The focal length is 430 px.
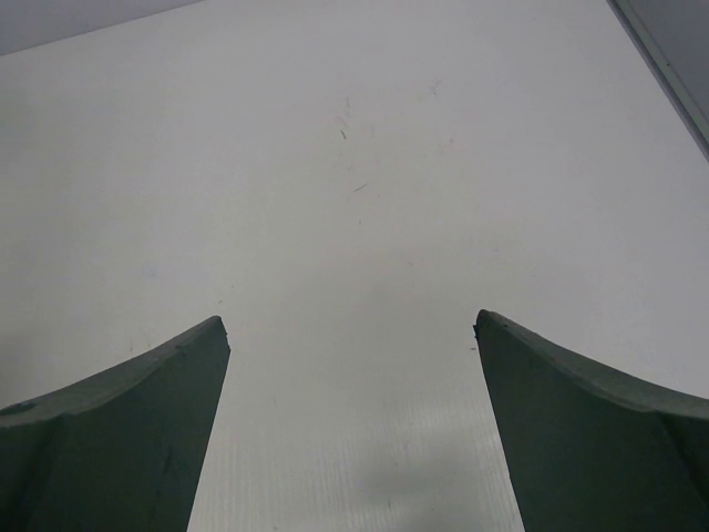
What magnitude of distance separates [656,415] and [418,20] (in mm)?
507

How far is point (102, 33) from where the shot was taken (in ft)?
1.863

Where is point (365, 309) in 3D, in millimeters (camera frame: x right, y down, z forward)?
(7, 30, 341)

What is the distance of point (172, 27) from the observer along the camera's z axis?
1.793 feet

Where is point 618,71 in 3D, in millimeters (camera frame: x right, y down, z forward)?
(244, -186, 397)

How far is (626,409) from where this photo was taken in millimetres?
68

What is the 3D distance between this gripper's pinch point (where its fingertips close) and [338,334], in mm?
190

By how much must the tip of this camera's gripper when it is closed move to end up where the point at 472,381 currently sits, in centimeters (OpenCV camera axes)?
(8.4, 6.0, 15.6)

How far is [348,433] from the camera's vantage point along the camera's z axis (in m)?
0.305

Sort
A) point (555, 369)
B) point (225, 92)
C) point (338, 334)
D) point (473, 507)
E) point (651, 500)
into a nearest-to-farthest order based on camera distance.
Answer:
point (651, 500) < point (555, 369) < point (473, 507) < point (338, 334) < point (225, 92)

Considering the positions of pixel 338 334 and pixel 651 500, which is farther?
pixel 338 334

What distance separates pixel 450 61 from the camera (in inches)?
17.25

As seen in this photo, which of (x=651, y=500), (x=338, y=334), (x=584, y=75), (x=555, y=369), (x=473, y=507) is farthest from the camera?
(x=584, y=75)

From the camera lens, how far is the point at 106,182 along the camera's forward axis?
450 mm

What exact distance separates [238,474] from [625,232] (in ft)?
1.119

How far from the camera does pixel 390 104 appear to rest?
426 mm

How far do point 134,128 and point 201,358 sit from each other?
1.474 feet

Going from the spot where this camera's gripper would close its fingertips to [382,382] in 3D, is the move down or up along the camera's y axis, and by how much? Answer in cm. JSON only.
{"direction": "down", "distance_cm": 6.3}

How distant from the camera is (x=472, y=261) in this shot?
0.343 m

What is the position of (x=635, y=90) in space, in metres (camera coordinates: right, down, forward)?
(0.251, -0.163, 0.385)

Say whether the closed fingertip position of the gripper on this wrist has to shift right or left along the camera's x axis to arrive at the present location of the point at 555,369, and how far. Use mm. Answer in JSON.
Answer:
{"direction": "right", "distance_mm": 45}

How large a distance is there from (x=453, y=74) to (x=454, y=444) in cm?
34.4

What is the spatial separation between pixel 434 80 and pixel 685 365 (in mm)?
325

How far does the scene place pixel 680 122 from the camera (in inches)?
14.26

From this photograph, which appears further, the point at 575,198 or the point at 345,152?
the point at 345,152

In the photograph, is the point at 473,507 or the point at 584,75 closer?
the point at 473,507

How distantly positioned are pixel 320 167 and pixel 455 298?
7.04 inches
